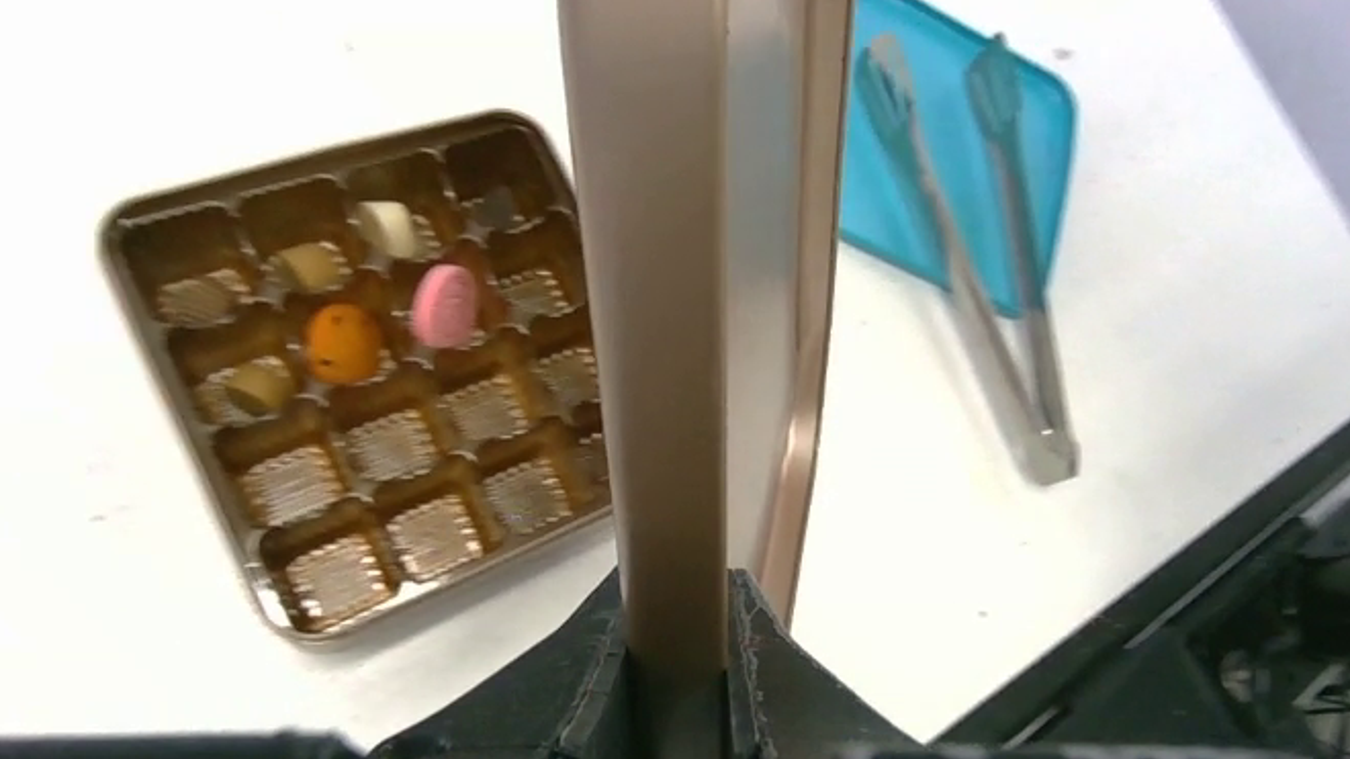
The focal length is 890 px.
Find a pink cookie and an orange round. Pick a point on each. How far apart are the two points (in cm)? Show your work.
Pink cookie: pixel (444, 303), depth ≈ 37.3 cm
Orange round: pixel (342, 338), depth ≈ 36.2 cm
Gap across the image ≈ 4.2 cm
Depth gap = 37.3 - 36.2 = 1.1 cm
Straight-line distance = √(gap across the image² + depth gap²) = √(4.2² + 1.1²) = 4.3 cm
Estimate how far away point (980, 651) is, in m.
0.47
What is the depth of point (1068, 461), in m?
0.48
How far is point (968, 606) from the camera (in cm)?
47.3
